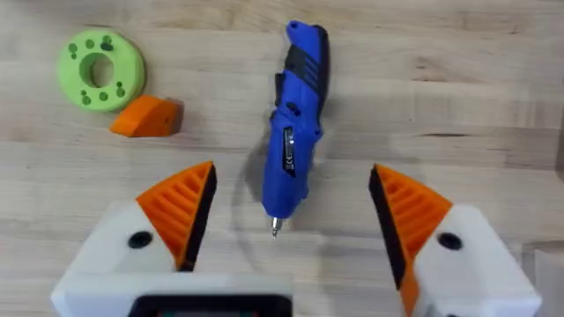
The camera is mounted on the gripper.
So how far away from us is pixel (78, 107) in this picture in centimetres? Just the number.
36.9

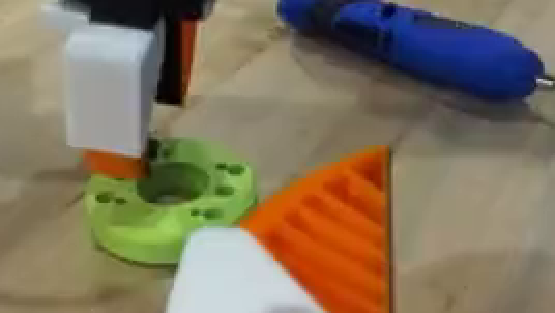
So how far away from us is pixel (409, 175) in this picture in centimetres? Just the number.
45.0

